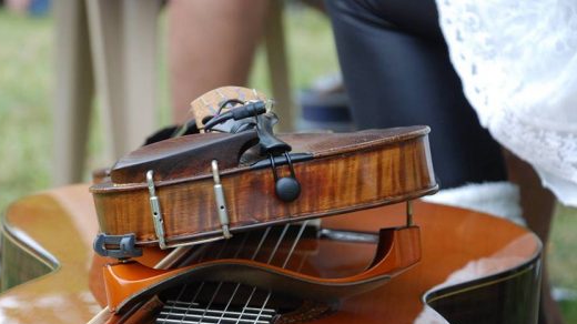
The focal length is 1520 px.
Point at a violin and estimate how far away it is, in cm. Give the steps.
Location: (253, 178)
Endpoints: (97, 201), (426, 154)
Size in the image = √((426 − 97)² + (201 − 154)²) = 332 px
True size ≈ 19.8 cm
Distance = focal length × true size / size in the image = 1520 × 19.8 / 332 = 90.7 cm
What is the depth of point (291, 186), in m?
0.888
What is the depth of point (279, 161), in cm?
89.5
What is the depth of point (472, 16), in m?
1.080
